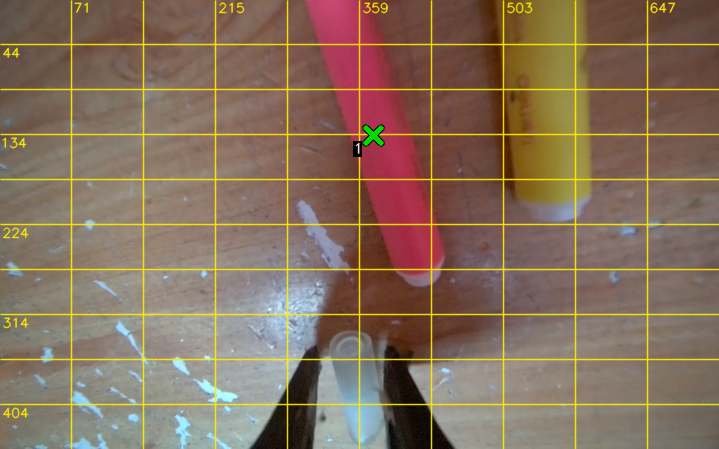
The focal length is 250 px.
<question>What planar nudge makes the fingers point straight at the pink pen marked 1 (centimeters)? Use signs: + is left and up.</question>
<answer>(-0.7, 7.6)</answer>
